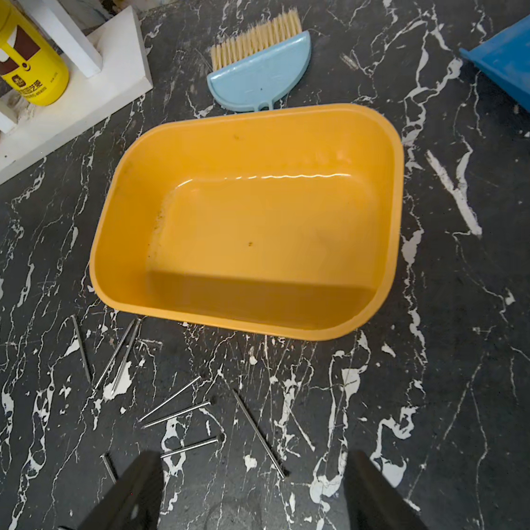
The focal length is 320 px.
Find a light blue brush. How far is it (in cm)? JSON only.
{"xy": [261, 63], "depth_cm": 36.5}
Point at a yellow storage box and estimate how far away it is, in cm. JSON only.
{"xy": [248, 231], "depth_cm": 30.7}
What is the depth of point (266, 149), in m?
0.286
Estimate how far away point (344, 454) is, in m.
0.233
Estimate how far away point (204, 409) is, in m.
0.278
